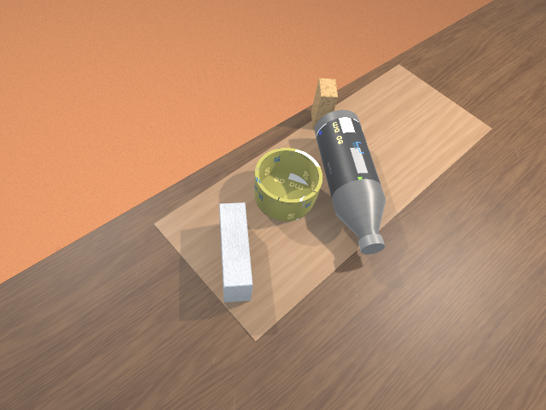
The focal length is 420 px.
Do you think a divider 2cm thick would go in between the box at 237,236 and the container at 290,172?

yes

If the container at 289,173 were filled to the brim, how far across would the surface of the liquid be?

about 8cm

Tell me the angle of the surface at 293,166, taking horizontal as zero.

about 87 deg

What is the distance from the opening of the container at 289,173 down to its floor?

about 5cm

